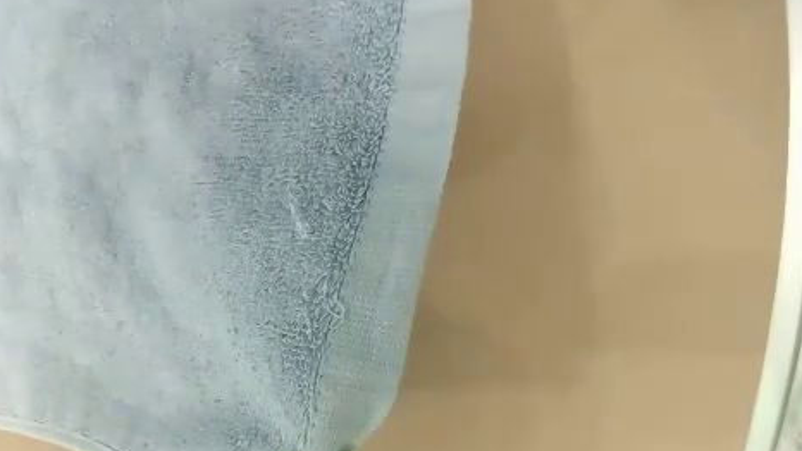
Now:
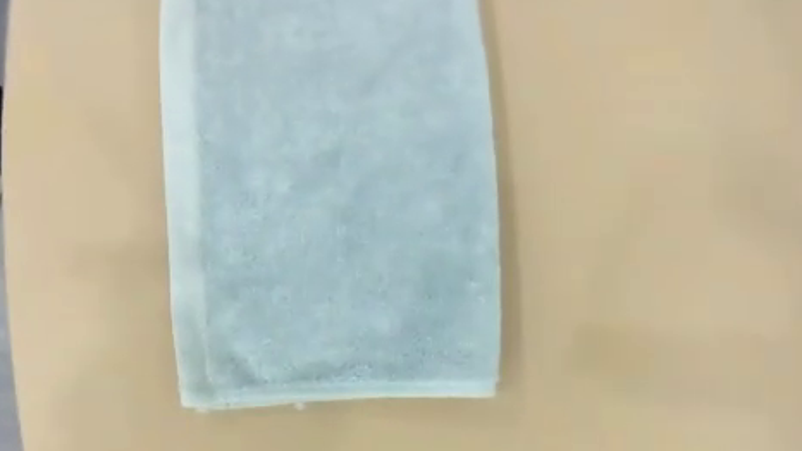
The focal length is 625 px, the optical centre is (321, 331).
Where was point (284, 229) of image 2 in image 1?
out of view
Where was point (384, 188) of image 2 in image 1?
out of view
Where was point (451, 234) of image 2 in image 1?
out of view
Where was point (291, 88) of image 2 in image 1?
out of view
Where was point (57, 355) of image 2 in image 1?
out of view
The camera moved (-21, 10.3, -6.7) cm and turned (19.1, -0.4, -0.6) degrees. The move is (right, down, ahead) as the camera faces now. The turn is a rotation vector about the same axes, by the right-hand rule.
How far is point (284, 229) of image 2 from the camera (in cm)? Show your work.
Same point in image 1: out of view, so can't triangulate
Estimated depth: about 33.0 cm
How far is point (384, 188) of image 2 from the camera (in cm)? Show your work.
Same point in image 1: out of view, so can't triangulate
Estimated depth: about 31.8 cm
